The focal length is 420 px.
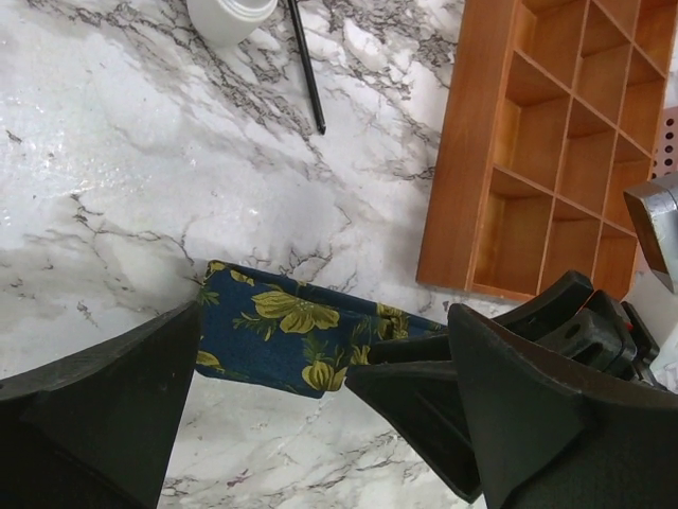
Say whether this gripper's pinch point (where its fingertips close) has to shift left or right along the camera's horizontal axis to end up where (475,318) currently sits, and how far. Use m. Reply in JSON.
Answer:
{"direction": "right", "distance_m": 0.047}

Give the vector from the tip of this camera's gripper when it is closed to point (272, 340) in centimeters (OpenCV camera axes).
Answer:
(-2.8, 2.1, 5.5)

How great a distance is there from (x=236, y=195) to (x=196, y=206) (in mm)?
24

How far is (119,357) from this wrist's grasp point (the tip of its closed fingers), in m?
0.071

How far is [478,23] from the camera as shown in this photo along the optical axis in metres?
0.311

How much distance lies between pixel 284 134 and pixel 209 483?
21.3 cm

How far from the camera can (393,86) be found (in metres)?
0.293

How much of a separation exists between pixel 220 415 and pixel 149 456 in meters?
0.143

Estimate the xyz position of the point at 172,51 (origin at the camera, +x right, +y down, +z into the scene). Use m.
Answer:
(-0.088, -0.107, 0.212)

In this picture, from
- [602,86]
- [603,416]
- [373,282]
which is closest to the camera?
[603,416]

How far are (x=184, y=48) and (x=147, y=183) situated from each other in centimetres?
7.4

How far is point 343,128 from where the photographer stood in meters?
0.273

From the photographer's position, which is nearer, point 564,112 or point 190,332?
point 190,332

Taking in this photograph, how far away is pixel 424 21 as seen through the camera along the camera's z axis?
304mm

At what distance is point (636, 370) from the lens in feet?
0.499

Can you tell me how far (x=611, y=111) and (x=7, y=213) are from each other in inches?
18.25

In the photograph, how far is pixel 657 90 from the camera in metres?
0.432

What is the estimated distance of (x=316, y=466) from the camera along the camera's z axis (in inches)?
11.22

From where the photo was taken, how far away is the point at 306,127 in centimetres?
25.8

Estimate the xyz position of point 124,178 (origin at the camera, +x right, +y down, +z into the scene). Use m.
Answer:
(-0.109, -0.040, 0.206)

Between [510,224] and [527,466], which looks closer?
[527,466]

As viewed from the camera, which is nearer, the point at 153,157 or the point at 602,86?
the point at 153,157

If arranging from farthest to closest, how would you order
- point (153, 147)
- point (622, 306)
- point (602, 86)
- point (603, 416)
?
point (602, 86), point (153, 147), point (622, 306), point (603, 416)

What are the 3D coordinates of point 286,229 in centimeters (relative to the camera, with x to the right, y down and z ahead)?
(-3.5, -1.9, 25.7)

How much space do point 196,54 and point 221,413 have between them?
20.1 cm

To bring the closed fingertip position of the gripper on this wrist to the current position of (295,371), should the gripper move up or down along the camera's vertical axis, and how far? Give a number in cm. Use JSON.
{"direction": "down", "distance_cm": 3.8}

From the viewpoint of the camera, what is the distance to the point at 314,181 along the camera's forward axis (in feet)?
0.870
